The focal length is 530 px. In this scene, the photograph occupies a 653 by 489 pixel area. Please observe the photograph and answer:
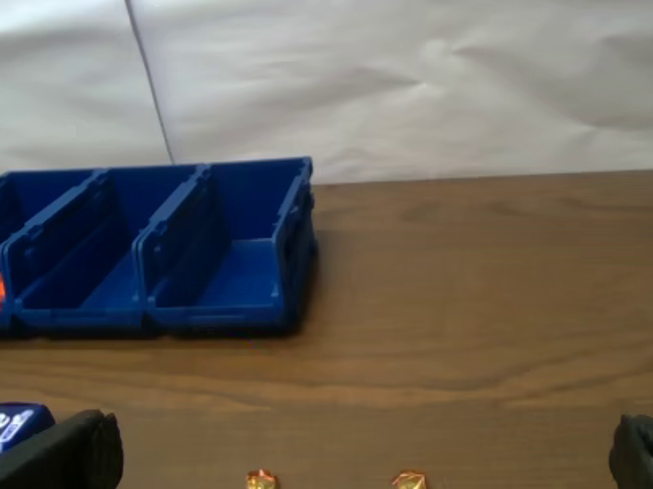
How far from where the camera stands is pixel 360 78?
1.831ft

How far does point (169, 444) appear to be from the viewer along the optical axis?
1.041ft

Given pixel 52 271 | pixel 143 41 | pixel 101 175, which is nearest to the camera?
pixel 52 271

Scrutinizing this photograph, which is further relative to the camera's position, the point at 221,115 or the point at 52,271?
the point at 221,115

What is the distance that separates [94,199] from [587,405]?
1.389ft

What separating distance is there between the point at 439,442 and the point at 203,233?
0.878ft

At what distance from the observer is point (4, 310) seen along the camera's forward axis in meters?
0.40

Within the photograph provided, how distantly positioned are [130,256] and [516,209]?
0.38 metres

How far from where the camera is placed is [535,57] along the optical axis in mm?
525

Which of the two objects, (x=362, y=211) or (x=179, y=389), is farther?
(x=362, y=211)

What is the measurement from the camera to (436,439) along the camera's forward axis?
11.61 inches

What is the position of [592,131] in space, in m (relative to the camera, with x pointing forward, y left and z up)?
(0.555, -0.289, 0.123)

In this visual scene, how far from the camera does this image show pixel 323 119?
0.59 meters

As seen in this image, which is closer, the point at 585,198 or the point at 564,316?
the point at 564,316

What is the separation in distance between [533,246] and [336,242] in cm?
18.2

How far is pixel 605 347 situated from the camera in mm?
342

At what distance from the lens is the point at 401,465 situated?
28.3 cm

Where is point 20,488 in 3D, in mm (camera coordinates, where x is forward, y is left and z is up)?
(74, 41, -33)

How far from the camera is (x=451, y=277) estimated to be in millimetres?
434

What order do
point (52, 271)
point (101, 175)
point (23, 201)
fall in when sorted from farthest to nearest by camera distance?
point (23, 201) > point (101, 175) > point (52, 271)

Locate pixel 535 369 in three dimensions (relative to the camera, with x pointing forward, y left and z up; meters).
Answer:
(0.332, -0.136, -0.082)

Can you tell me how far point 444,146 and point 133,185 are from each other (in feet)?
1.06

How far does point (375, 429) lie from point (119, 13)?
48.4 cm
